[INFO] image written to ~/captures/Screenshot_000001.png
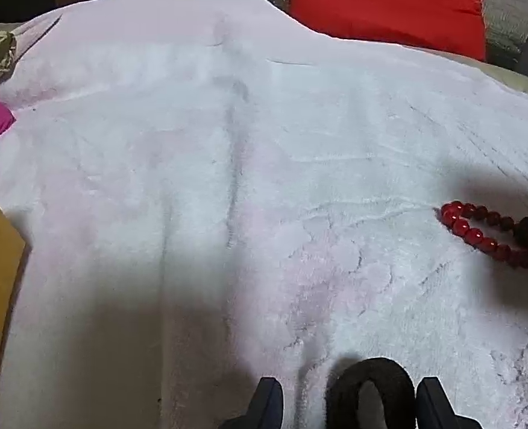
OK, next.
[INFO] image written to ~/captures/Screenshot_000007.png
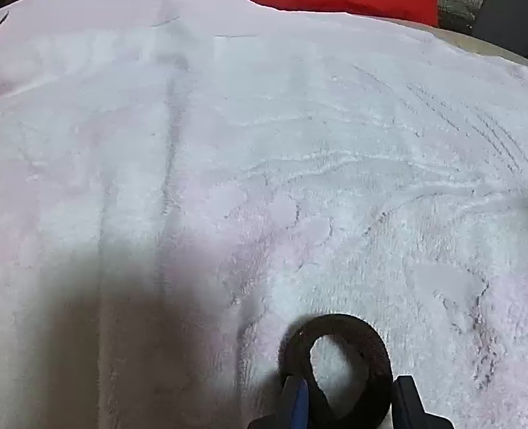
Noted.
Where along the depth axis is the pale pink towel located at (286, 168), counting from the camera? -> Estimated at 0.208 meters.
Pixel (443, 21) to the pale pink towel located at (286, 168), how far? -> ~0.911 meters
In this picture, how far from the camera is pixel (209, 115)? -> About 0.253 meters.
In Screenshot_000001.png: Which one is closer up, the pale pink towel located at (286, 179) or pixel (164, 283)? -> Pixel (164, 283) is nearer the lens.
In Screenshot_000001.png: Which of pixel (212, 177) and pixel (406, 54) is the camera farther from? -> I think pixel (406, 54).
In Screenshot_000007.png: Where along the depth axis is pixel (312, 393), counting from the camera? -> Approximately 0.119 meters.
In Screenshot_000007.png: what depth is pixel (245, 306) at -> It's 0.149 meters away.
